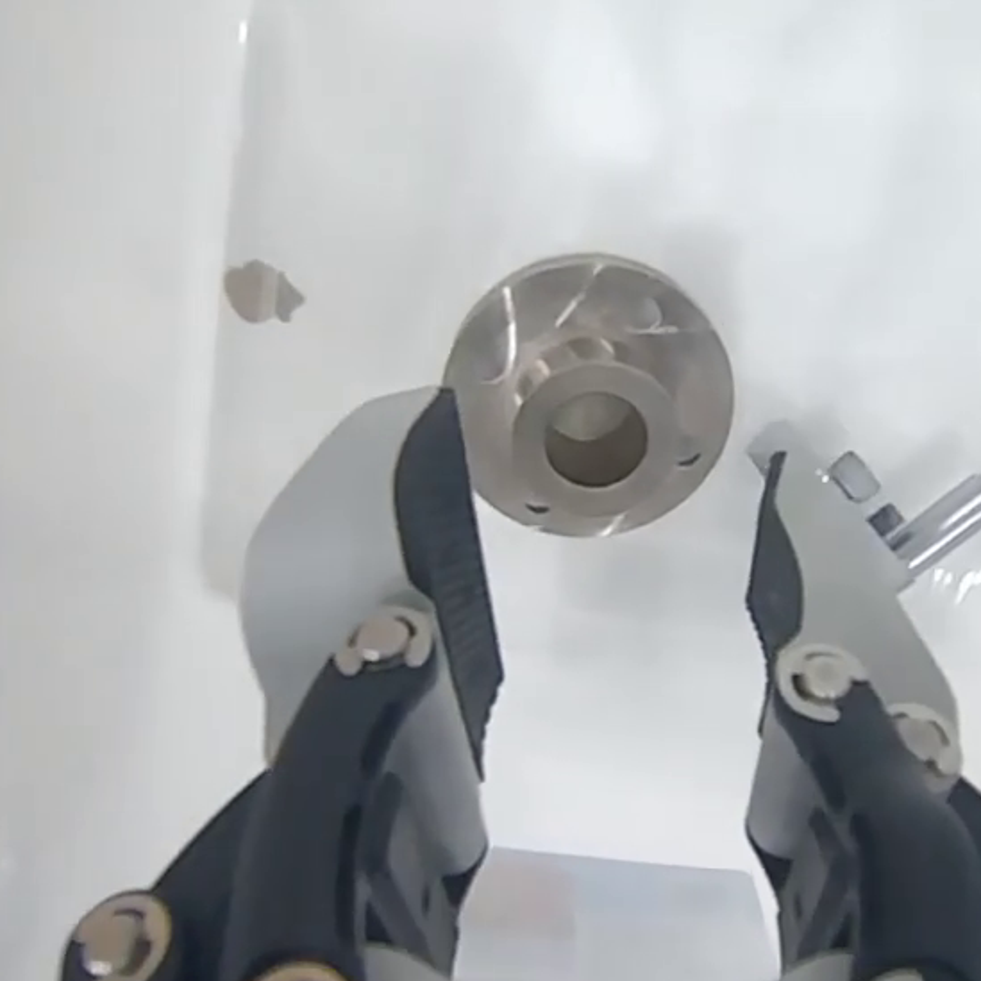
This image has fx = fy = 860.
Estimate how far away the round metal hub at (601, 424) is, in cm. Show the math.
True span ≈ 5.1 cm
Edges: (556, 259), (630, 528)
Span in pixels = √((630 − 556)² + (528 − 259)²) = 279 px
Depth = focal length × true span / span in pixels = 860 × 5.1 / 279 = 15.7 cm
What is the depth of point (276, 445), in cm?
17.1
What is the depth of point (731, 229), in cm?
16.0
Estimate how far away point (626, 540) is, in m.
0.19
